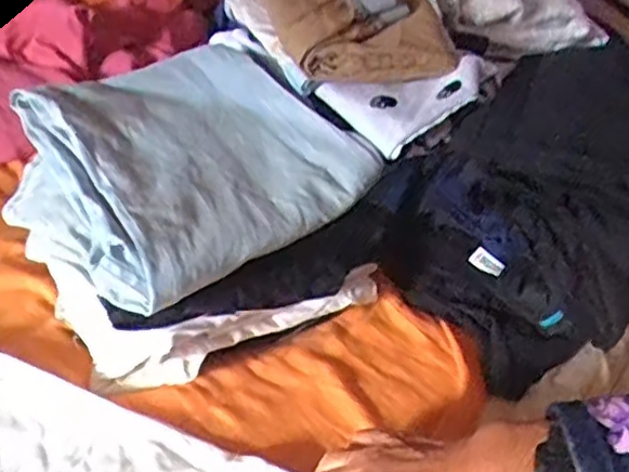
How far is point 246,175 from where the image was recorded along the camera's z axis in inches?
23.77

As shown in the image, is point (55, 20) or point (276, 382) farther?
point (55, 20)

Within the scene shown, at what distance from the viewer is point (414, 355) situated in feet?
2.01

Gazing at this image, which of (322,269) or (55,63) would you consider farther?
(55,63)

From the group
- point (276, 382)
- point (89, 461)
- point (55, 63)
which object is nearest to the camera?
point (89, 461)

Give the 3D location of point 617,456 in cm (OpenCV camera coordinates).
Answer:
(15.2, 11.0, 35.3)

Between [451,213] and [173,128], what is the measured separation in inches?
10.07

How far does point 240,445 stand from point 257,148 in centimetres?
25.3

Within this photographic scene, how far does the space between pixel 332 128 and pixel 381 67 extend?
72 mm

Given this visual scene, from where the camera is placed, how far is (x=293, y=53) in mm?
631

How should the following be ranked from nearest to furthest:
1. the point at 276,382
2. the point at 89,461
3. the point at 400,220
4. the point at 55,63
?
the point at 89,461 < the point at 276,382 < the point at 400,220 < the point at 55,63

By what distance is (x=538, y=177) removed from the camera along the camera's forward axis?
0.56m

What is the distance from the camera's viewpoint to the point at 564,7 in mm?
762

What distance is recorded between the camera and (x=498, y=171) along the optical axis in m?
0.59

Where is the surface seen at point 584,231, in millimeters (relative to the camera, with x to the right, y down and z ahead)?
(213, -4, 557)

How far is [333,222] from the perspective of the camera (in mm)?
593

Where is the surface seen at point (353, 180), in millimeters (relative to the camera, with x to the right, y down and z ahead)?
(33, -48, 607)

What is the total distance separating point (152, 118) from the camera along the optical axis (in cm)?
61.9

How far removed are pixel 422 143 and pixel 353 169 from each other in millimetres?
71

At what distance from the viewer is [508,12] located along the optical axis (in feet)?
2.46

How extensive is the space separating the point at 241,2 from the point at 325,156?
203 mm

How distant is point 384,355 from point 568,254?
17.6 centimetres

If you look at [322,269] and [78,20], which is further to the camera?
[78,20]
